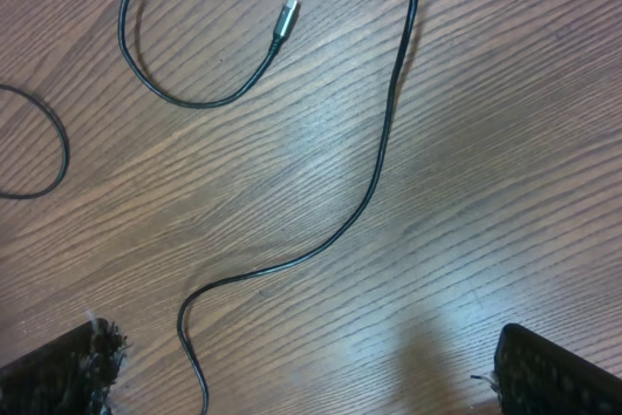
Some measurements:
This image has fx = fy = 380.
the silver-tipped plug at 286,21 left/right of gripper	left
tool-frame up/down offset to the silver-tipped plug at 286,21	7.6 centimeters up
the silver-tipped plug at 286,21 forward offset from the fingertips along the gripper's axis	25.0 centimeters
